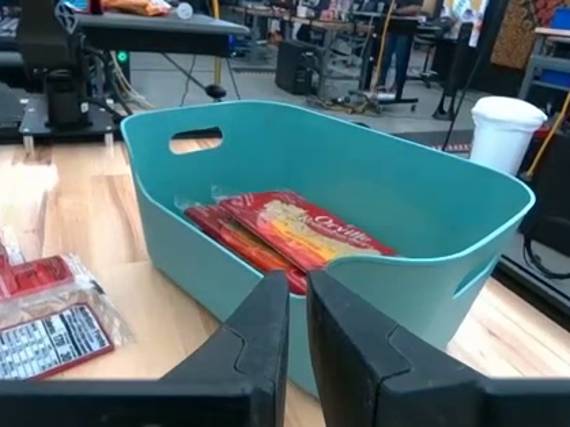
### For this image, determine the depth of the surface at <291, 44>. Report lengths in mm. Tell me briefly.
The surface at <291, 44> is at a depth of 3884 millimetres.

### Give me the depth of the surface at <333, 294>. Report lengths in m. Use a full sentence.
The surface at <333, 294> has a depth from the camera of 0.091 metres.

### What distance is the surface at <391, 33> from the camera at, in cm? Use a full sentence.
In this image, the depth of the surface at <391, 33> is roughly 360.1 centimetres.

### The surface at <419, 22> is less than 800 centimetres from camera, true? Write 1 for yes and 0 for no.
1

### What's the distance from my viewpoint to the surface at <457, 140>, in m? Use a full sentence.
Seen from the camera, the surface at <457, 140> lies at a depth of 3.399 metres.

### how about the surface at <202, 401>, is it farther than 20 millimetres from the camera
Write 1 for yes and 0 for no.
1

